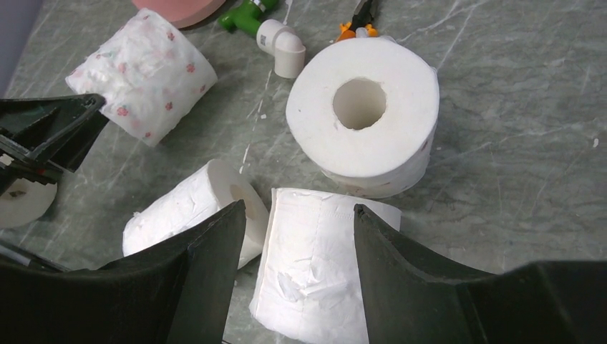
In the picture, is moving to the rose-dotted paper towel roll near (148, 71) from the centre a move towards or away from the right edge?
away from
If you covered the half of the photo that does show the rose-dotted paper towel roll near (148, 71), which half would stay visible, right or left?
right
